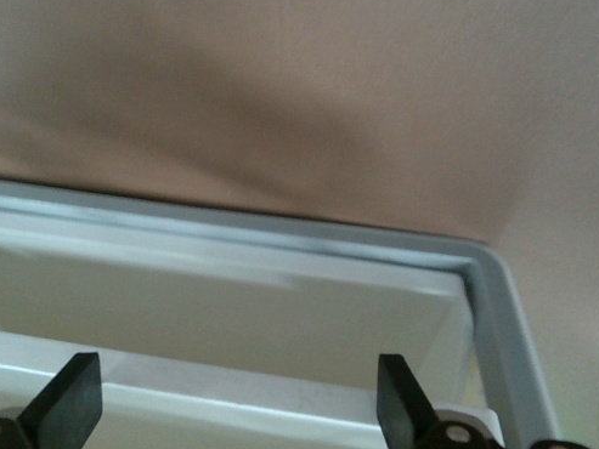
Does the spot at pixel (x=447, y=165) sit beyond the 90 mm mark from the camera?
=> Yes.
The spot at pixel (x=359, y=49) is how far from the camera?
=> Approximately 160 mm.
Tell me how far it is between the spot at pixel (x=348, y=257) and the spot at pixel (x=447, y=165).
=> Roughly 59 mm.
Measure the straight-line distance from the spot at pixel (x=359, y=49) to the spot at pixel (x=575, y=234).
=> Best guess: 124 mm.
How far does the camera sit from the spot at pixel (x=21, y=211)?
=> The camera is 217 mm from the spot at pixel (x=21, y=211).
